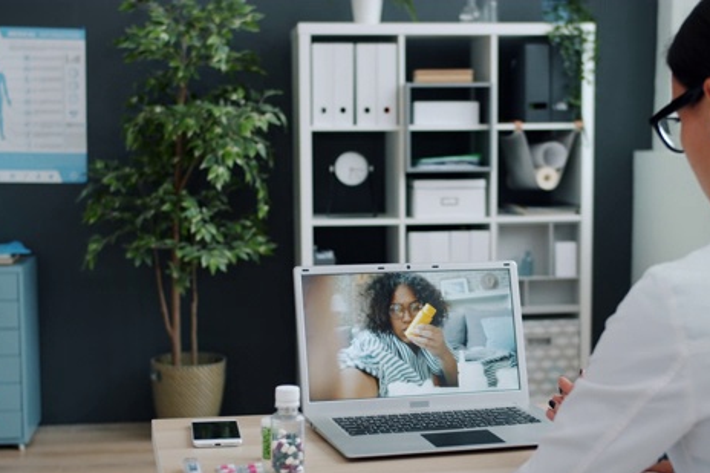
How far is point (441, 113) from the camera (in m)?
4.941
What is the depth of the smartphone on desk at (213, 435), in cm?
223.6
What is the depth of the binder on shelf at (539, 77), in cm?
496.5
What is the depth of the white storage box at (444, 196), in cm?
496.5
